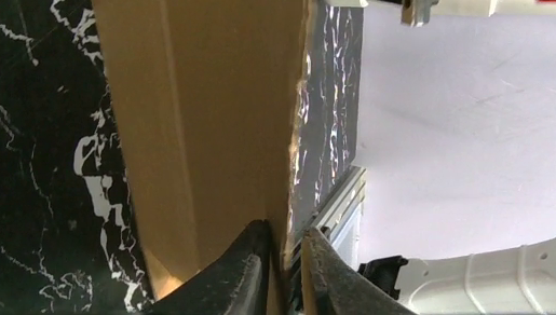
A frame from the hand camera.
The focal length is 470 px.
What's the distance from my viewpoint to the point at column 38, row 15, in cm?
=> 20.8 centimetres
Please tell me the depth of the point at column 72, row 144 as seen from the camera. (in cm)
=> 23.6 centimetres
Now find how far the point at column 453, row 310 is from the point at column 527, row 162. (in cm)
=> 34.6 centimetres
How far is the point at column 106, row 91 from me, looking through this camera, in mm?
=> 252 millimetres
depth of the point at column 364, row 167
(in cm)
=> 81.5 centimetres
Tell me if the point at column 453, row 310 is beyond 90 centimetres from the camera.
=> no
